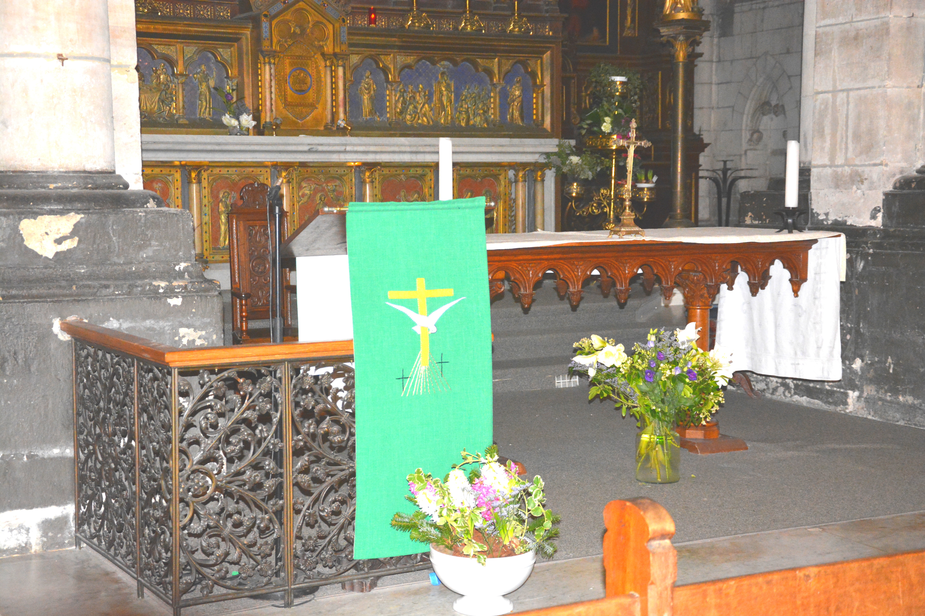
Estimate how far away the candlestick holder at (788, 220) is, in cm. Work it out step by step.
Edge pixels: (774, 212), (805, 212)
True size ≈ 14.6 cm
Size in the image = 805 − 774 = 31 px
Focal length ≈ 1540 px
Distance from the camera = focal length × true size ÷ size in the image = 1540 × 14.6 ÷ 31 = 725.3 cm
